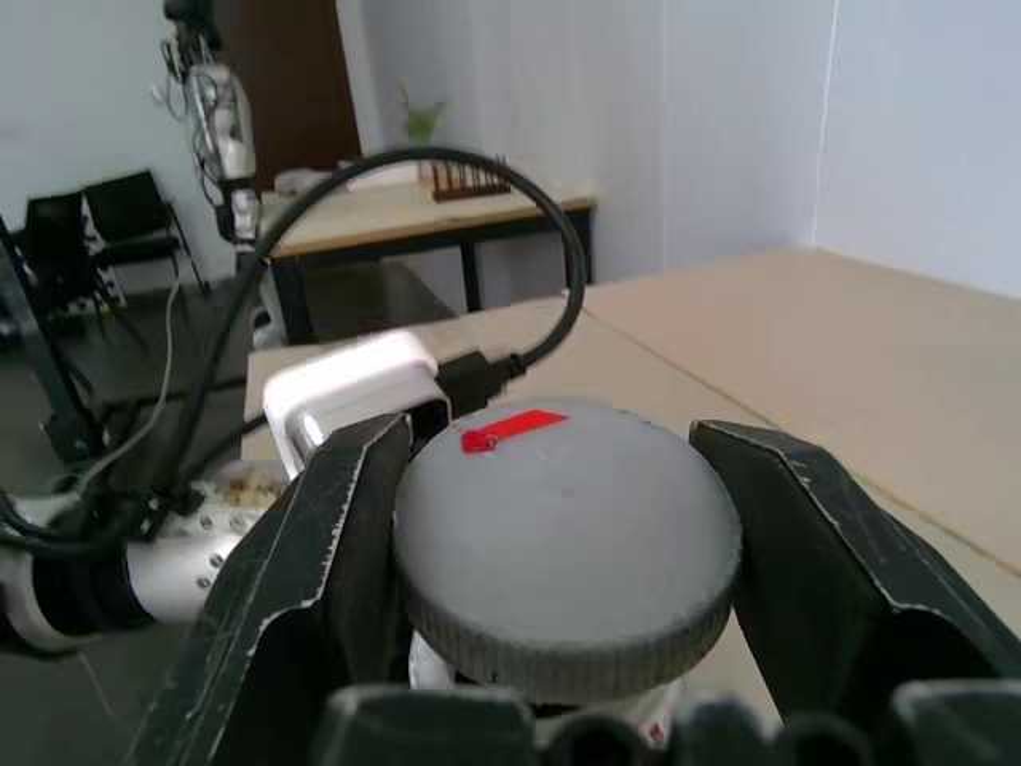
Question: Check whether the grey lid at <568, 557> measures more than 0.021 m from side to side.
a: Yes
b: No
Answer: a

Question: Range to the grey lid at <568, 557>?
a: 0.12 m
b: 0.07 m
Answer: b

